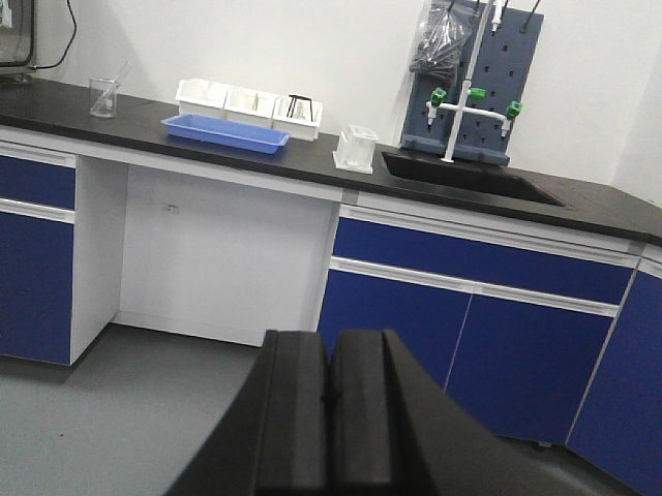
- point (457, 184) depth estimate: 177 centimetres
- point (460, 111) camera distance: 175 centimetres
- depth of point (618, 135): 193 centimetres
- point (519, 79) camera depth: 184 centimetres
- est. distance point (519, 79) to point (460, 111): 29 centimetres
